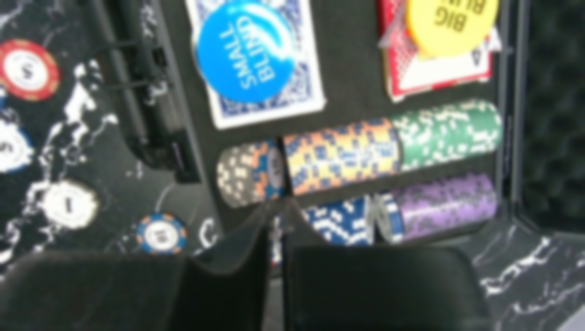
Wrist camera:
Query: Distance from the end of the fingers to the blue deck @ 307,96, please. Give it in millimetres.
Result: 68 millimeters
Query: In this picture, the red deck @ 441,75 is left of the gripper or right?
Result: right
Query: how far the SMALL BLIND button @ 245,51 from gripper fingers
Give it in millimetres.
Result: 78 millimeters
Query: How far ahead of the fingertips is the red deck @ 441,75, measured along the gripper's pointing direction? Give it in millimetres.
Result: 75 millimeters
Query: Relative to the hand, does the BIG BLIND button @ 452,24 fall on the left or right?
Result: right
